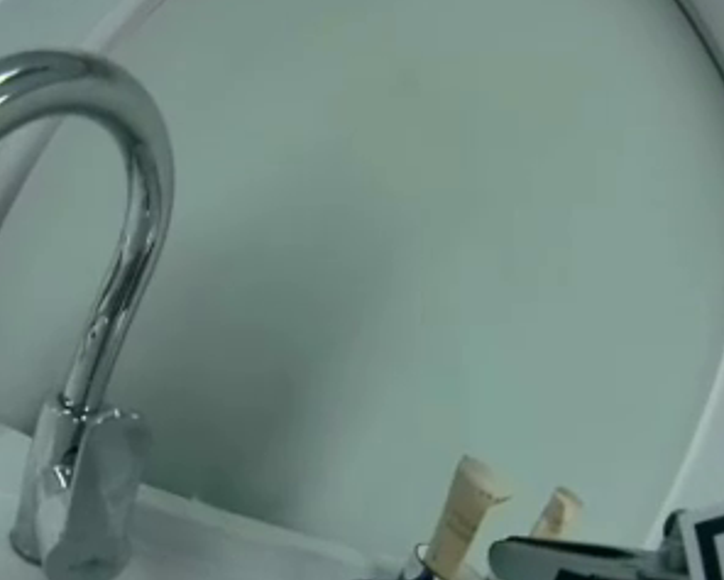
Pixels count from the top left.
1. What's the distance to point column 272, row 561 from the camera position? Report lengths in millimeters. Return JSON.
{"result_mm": 250}
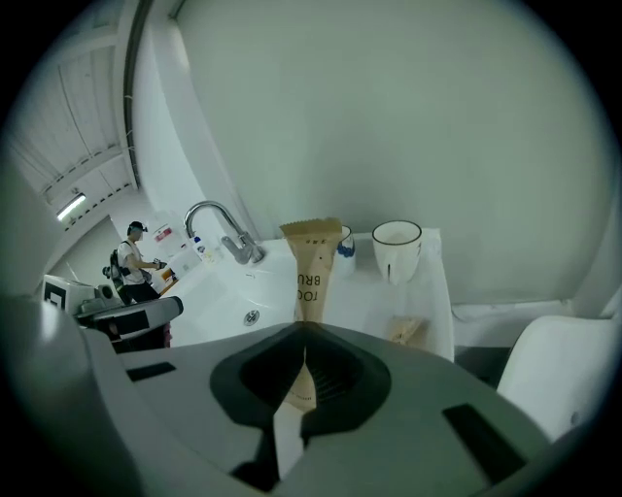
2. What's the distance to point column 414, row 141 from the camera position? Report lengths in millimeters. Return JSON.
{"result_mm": 252}
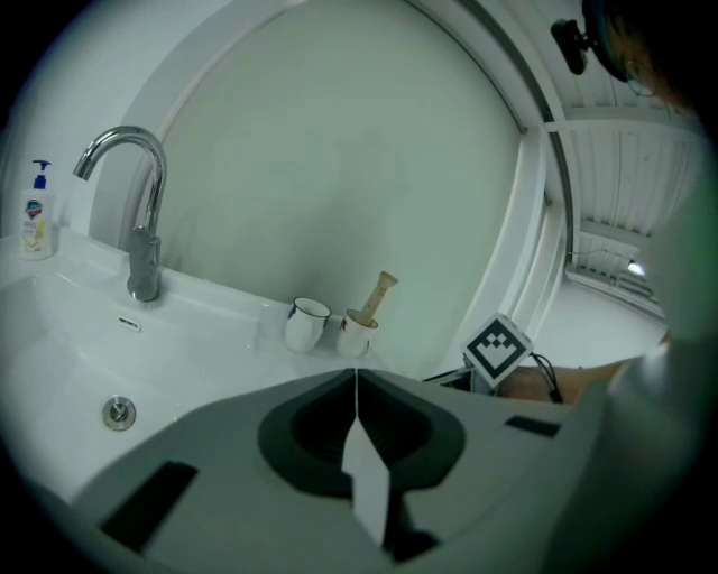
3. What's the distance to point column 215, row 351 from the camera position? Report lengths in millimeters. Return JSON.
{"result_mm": 219}
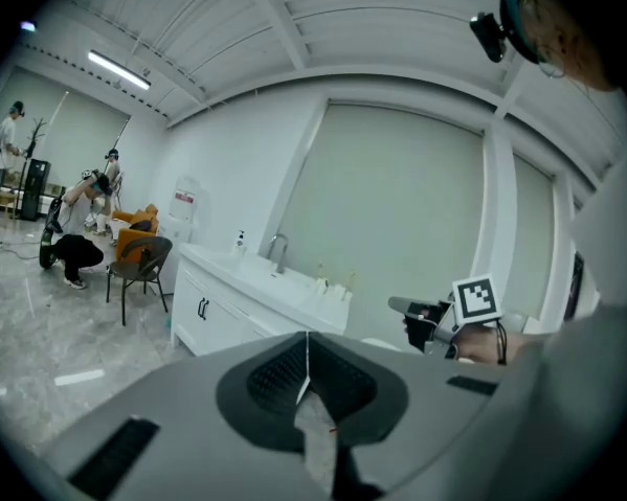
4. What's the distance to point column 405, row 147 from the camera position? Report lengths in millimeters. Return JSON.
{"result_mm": 1088}
